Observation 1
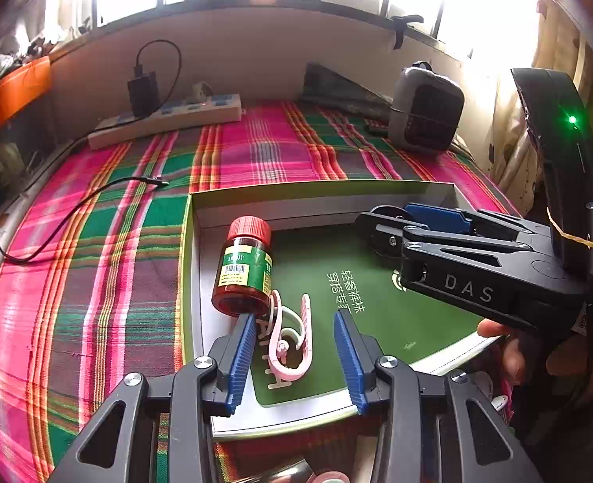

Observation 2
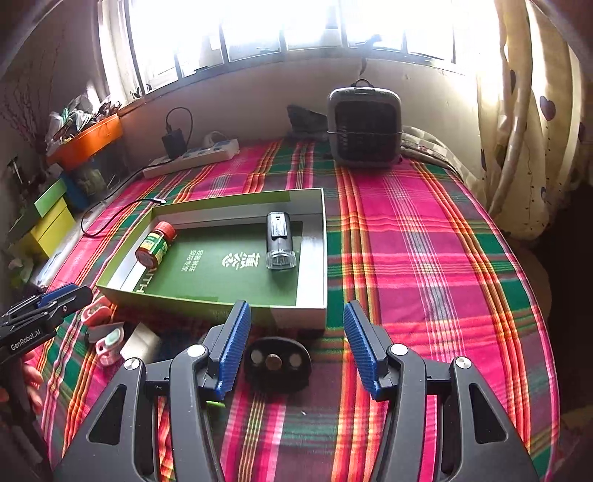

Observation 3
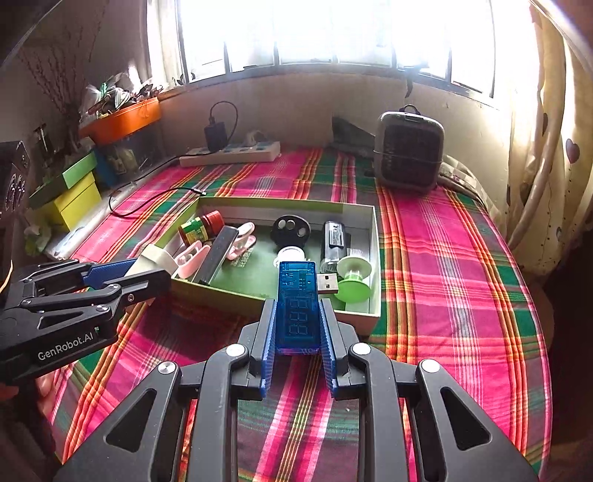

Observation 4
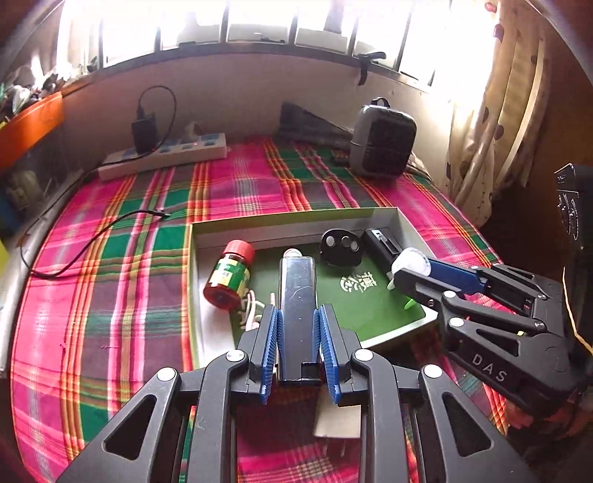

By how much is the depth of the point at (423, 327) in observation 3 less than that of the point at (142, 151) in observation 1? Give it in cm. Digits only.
8.0
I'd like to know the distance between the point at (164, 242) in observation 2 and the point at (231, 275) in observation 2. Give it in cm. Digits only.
10.2
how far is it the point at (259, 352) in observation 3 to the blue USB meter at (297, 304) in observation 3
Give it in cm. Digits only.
4.5
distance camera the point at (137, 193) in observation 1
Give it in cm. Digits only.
20.2
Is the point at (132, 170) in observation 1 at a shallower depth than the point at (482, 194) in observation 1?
Yes
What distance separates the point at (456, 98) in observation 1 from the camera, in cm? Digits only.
25.2
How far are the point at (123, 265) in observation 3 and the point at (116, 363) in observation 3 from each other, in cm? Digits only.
11.5
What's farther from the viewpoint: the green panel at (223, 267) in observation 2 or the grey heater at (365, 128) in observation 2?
grey heater
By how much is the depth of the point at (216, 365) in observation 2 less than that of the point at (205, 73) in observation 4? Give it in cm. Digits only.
25.5
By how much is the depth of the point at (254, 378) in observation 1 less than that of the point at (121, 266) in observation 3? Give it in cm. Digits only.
3.0
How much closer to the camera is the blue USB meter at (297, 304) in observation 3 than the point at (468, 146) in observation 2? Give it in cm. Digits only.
30.2
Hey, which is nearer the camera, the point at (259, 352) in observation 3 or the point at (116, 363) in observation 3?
point at (259, 352) in observation 3
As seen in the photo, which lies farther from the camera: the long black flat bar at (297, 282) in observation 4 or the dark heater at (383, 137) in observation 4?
dark heater
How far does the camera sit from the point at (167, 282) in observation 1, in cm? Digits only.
14.6
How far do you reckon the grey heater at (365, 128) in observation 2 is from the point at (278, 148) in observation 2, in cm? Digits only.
22.4
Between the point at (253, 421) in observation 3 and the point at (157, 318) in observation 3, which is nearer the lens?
point at (253, 421) in observation 3
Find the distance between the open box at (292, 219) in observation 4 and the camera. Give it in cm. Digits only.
23.2
